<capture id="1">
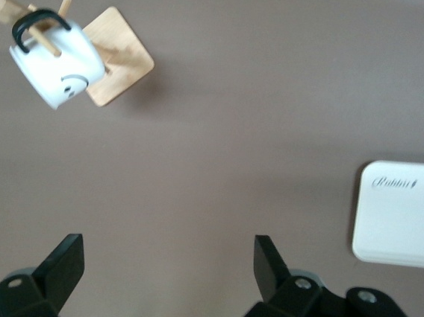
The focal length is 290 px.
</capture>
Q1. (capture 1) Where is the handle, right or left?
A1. Left

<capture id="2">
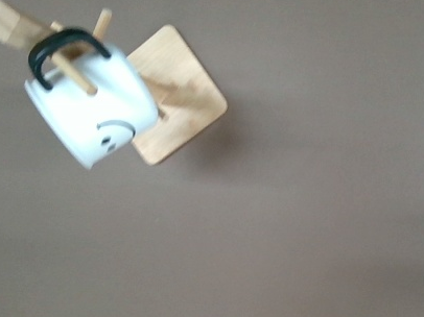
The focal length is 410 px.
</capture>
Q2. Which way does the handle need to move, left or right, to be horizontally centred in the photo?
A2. Right

